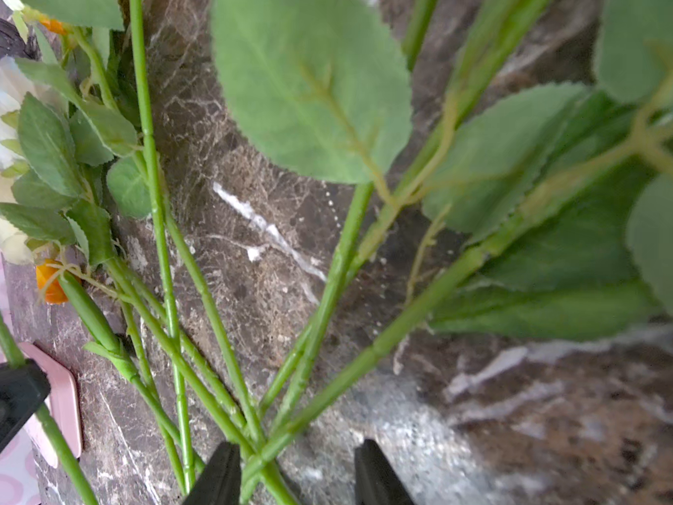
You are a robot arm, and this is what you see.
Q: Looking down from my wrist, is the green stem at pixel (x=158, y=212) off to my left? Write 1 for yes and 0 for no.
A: 1
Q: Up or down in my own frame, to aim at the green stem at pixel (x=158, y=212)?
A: Up
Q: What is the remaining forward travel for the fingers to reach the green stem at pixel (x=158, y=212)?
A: Around 11.3 cm
